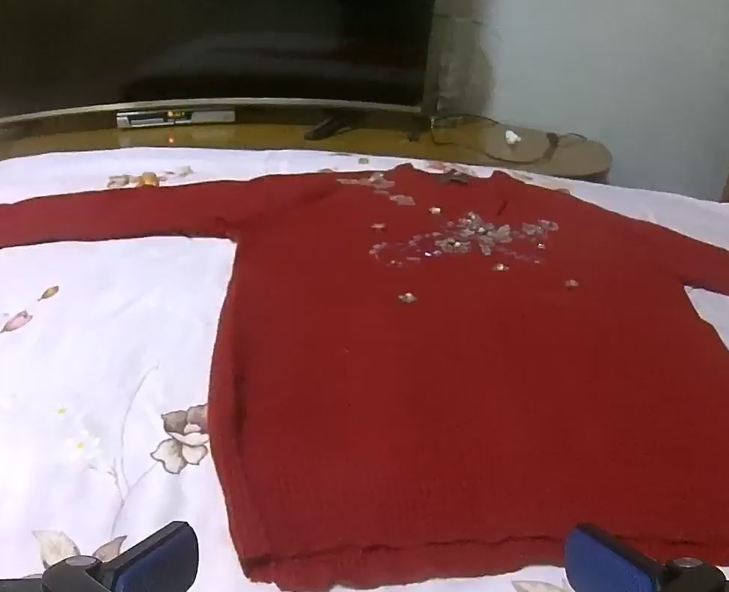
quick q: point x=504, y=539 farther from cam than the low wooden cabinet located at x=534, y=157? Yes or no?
no
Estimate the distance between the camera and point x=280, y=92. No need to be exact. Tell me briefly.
Estimated at 44 in.
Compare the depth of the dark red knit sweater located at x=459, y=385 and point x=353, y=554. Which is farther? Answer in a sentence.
The dark red knit sweater located at x=459, y=385 is the more distant one.
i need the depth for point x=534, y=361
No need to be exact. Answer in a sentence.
Point x=534, y=361 sits about 15 in away.
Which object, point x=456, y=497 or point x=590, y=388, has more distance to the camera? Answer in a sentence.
Point x=590, y=388 is farther.
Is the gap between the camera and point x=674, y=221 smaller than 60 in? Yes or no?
yes
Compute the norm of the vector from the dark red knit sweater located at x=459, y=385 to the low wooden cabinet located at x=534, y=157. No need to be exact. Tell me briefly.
Close to 37 in.
